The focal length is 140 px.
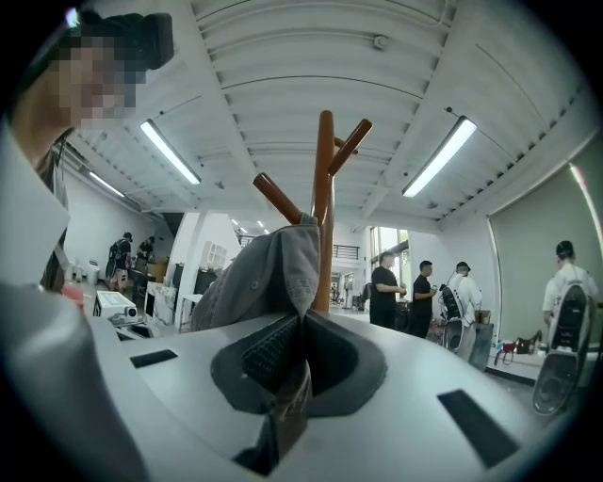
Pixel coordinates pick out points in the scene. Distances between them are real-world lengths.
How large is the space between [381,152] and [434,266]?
299.3cm

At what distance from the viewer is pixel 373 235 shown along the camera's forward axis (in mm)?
5798

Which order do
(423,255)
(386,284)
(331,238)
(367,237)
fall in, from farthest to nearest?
1. (367,237)
2. (423,255)
3. (386,284)
4. (331,238)

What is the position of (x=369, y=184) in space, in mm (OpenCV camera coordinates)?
(1030, -845, 1995)

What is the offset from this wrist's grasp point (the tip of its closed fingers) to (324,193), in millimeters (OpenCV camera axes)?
(37, -116, 85)

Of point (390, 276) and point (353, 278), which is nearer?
point (390, 276)

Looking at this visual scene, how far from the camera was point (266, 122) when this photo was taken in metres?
1.285

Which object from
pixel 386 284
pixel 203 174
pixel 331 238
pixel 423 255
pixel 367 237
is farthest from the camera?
pixel 367 237

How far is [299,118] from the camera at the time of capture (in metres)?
1.216

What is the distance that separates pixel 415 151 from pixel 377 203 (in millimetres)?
973

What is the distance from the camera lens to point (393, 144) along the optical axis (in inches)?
51.38

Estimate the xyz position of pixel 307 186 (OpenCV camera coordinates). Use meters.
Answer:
(0.080, -0.874, 2.306)

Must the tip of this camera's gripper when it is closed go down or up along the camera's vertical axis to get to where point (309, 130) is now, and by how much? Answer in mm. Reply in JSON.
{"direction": "up", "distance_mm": 1251}

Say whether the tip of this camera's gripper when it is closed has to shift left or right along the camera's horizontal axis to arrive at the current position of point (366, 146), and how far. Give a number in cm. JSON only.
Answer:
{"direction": "right", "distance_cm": 75.8}

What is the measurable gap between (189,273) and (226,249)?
252.3cm

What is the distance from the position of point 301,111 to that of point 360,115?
59.1 centimetres

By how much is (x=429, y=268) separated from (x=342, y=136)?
2.537 metres

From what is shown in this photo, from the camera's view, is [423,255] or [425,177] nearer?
[425,177]

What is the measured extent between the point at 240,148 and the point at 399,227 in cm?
314.2

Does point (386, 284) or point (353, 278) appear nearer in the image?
point (386, 284)

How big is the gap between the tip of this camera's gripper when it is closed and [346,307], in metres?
6.809

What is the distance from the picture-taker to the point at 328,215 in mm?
184

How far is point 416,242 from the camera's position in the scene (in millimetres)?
3359

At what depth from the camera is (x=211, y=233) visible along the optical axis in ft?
12.982

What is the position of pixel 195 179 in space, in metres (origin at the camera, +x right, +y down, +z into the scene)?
(-1.607, -0.893, 1.747)

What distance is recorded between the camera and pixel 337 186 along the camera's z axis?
2182mm

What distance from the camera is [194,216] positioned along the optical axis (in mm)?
3279
